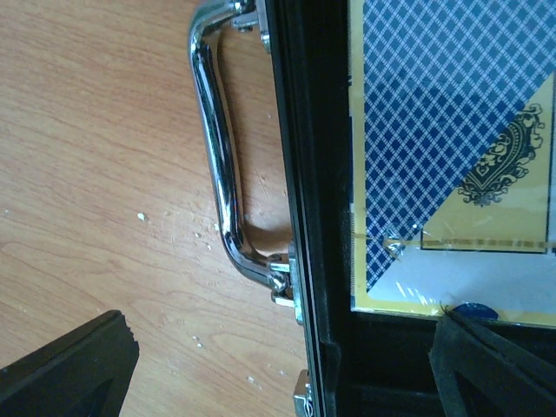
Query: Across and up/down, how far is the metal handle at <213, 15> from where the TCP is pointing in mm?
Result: 23 millimetres to the left, 81 millimetres up.
